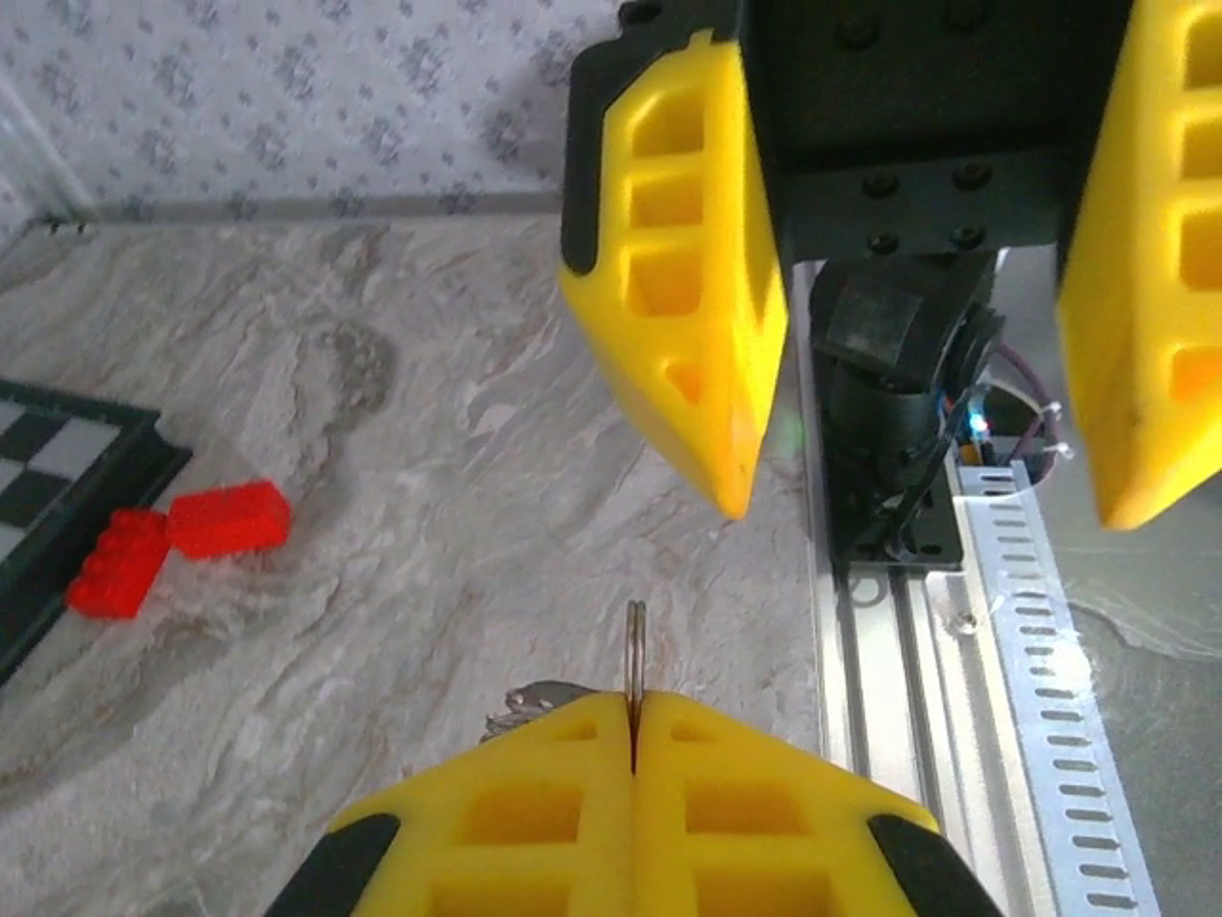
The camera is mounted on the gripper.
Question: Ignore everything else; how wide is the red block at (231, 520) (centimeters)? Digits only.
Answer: 3.9

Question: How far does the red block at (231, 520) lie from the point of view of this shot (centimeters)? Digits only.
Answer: 43.1

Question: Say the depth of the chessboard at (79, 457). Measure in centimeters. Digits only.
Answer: 45.9

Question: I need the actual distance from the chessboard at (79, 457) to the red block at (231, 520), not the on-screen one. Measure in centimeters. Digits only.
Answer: 11.9

